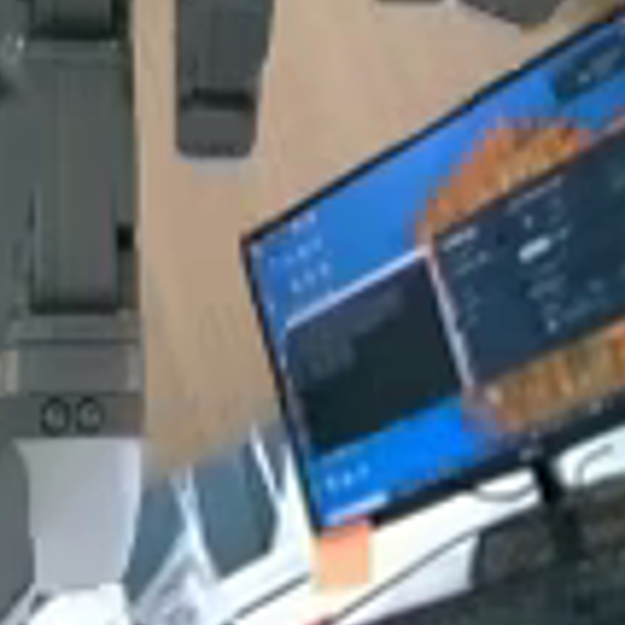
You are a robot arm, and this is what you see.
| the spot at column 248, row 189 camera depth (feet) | 9.0 |
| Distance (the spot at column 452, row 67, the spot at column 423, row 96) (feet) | 0.4 |
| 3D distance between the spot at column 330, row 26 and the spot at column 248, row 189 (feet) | 1.6 |
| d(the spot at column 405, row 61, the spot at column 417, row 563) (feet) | 5.9 |
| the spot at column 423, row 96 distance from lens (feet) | 8.7 |
